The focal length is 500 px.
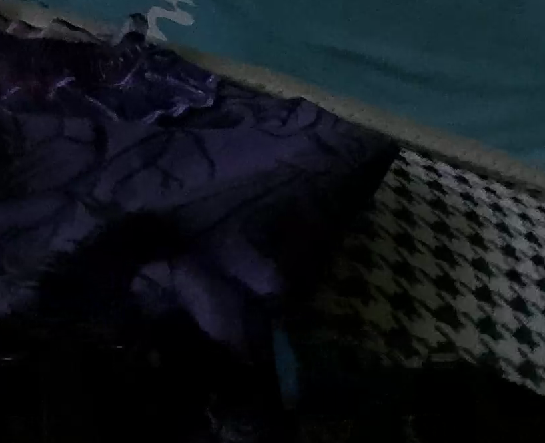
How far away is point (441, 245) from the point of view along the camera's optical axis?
270mm

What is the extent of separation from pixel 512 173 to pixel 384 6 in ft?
0.525

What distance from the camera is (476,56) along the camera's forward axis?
0.351 metres

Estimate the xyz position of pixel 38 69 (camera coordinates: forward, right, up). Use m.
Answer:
(0.263, -0.136, 0.090)

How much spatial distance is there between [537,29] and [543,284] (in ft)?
0.690

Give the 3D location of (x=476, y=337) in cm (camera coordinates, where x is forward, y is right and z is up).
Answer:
(22.6, 10.0, -5.6)

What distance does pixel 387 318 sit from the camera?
0.220m

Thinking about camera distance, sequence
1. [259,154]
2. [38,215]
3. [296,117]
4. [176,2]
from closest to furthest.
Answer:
[38,215], [259,154], [296,117], [176,2]

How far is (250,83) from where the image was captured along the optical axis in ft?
1.119

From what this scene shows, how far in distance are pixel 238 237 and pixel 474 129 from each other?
268 millimetres

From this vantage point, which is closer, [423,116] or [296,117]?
[296,117]

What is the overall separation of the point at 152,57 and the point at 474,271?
0.754ft

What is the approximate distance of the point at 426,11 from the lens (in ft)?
1.120

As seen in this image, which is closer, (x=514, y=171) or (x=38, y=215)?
(x=38, y=215)

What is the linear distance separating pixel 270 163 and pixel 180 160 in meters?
0.038

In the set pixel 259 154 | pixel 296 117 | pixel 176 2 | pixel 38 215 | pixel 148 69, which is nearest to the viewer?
pixel 38 215

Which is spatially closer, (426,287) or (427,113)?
(426,287)

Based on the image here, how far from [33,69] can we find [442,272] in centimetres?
25.6

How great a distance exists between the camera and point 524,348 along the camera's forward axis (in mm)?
227

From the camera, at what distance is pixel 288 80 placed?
354mm

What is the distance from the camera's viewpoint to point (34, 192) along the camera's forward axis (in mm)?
195

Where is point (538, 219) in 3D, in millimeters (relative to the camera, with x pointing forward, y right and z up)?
(324, 191, 1)

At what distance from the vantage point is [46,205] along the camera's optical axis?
19.2 cm
